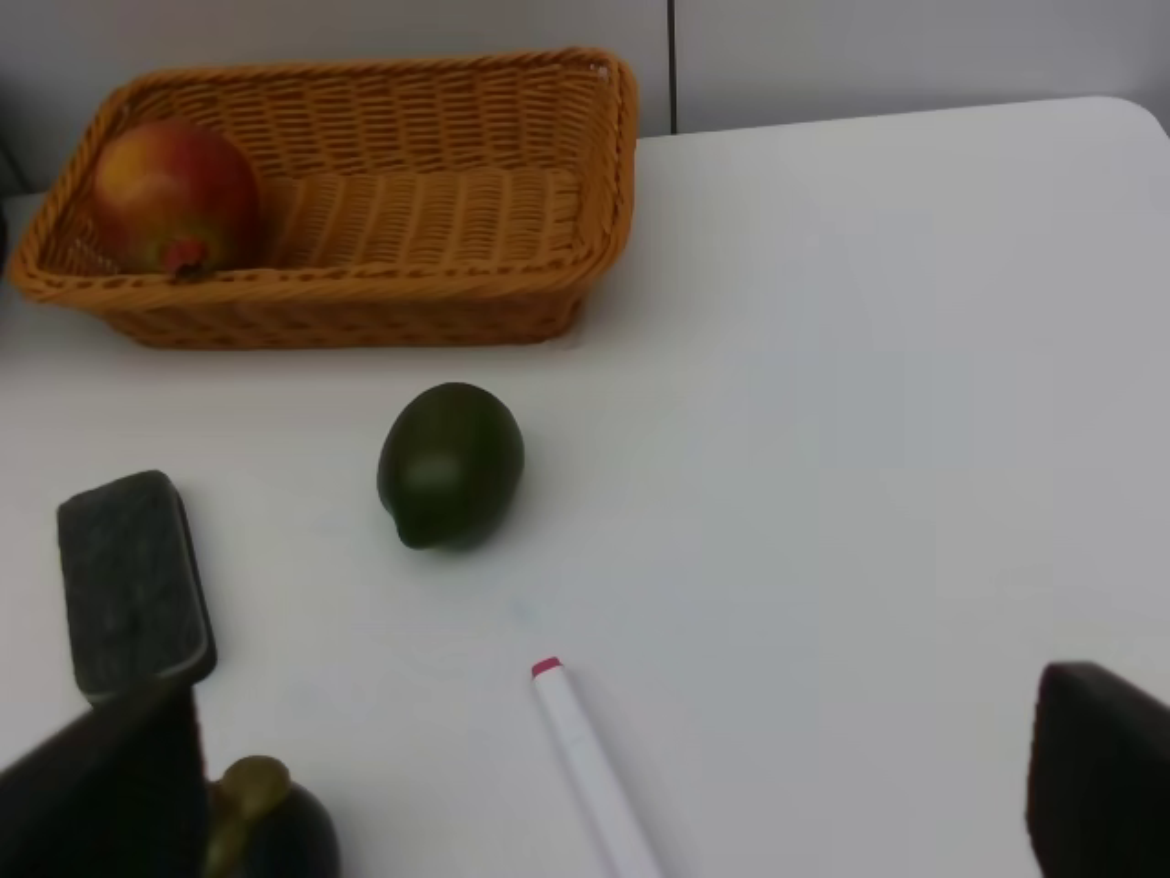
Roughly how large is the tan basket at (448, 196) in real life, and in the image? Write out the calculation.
Actual size ≈ 29.5 cm
Edges: (41, 206), (631, 194)
Size in the image = √((631 − 41)² + (206 − 194)²) = 590 px
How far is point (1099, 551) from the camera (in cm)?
45.3
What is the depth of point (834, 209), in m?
0.612
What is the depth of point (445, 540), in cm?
44.7
